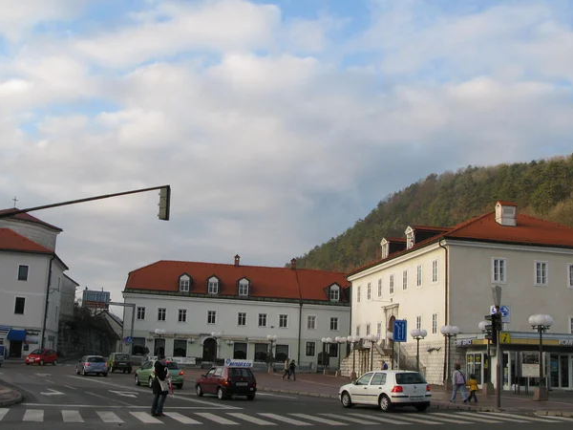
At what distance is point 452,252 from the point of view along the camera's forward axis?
45680 mm

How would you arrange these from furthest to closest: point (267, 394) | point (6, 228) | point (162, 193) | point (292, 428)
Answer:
point (6, 228) → point (267, 394) → point (162, 193) → point (292, 428)

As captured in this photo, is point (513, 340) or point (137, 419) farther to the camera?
point (513, 340)

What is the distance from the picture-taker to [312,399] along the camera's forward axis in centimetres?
3048

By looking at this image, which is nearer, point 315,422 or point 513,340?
point 315,422

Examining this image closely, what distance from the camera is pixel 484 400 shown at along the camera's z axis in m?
30.6

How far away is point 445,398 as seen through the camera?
1228 inches

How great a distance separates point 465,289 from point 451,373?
19.3 ft

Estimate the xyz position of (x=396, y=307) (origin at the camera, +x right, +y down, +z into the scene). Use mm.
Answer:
(8537, 7140, 54828)

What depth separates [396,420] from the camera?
2024cm

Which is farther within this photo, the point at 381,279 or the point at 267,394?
the point at 381,279

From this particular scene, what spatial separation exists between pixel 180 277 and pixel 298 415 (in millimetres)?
55994

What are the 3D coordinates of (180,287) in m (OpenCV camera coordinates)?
(-11.38, 7.77, 75.86)

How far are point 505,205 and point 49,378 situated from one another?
104ft

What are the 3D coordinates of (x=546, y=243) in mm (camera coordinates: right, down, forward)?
(16980, 1841, 46394)

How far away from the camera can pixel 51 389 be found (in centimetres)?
3135

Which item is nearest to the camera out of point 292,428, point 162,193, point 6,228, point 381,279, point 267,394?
point 292,428

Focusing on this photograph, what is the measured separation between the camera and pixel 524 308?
45.8 metres

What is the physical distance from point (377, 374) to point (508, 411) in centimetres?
487

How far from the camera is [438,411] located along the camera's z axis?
24.9 m

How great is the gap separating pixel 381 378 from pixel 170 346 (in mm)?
51895

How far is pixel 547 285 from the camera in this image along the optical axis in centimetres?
4649

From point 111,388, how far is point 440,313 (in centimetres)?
2217
